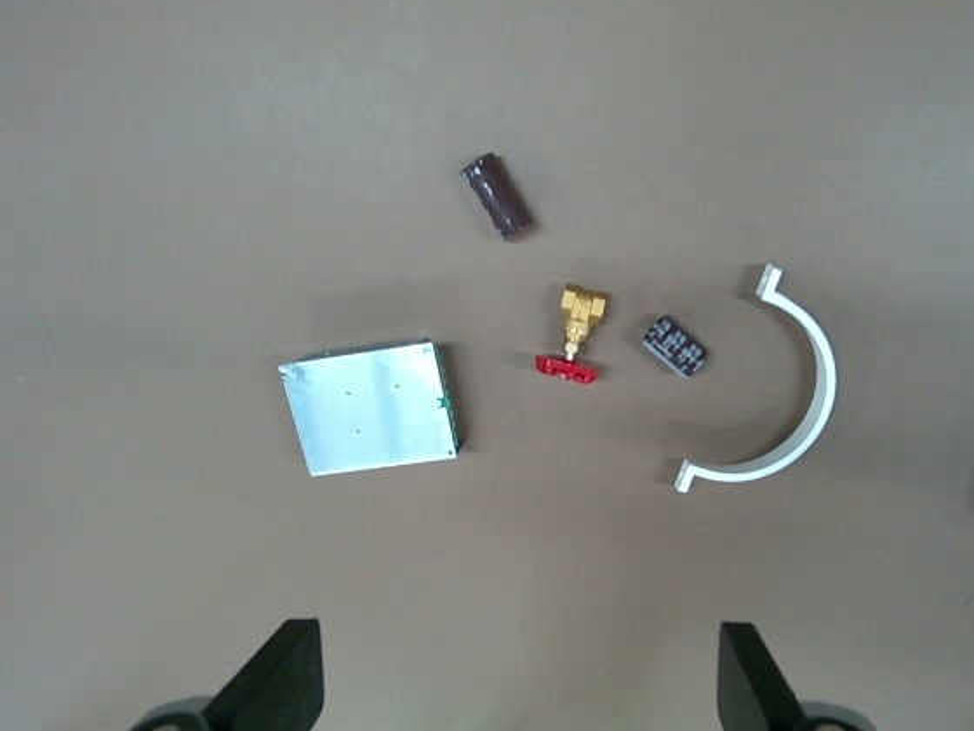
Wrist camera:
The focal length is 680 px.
<question>Turn this picture upside down. Is the white curved bracket then on the left or right of the dark electrolytic capacitor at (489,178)?</question>
<answer>Left</answer>
<question>To approach the white curved bracket, should a gripper at the image's centre head right or left in the picture?</question>
<answer>Right</answer>
<question>If a tag for the gripper must sit beside it facing away from the dark electrolytic capacitor, should it go on the gripper's right or left side?</question>
<answer>Right</answer>
<question>Working up from the photo's lower edge, would the dark electrolytic capacitor be met sooner than the white curved bracket?</question>
<answer>No</answer>
